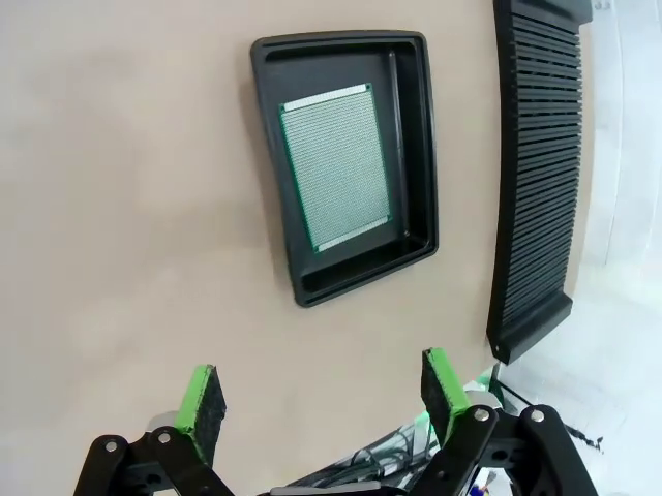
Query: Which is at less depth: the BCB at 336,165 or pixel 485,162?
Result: The BCB at 336,165.
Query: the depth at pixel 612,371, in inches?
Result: Approximately 51.8 in.
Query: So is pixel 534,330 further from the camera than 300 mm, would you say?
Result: Yes.
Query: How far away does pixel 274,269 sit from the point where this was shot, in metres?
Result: Approximately 0.280 m.
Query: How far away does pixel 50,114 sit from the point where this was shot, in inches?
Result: Approximately 6.6 in.
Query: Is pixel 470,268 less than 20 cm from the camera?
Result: No.
